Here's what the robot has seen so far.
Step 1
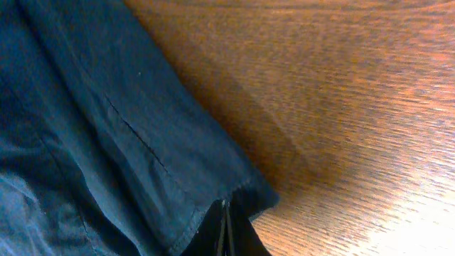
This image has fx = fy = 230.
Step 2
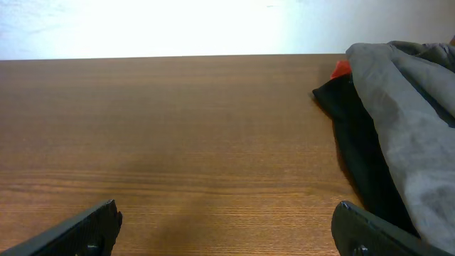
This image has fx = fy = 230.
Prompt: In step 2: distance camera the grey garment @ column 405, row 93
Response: 287 millimeters

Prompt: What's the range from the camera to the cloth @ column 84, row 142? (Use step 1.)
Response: 133 millimeters

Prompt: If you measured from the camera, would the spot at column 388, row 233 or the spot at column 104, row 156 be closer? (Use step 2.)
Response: the spot at column 388, row 233

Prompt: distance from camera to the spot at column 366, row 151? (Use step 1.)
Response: 83 millimeters

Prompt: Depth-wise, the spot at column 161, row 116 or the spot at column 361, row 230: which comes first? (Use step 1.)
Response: the spot at column 361, row 230

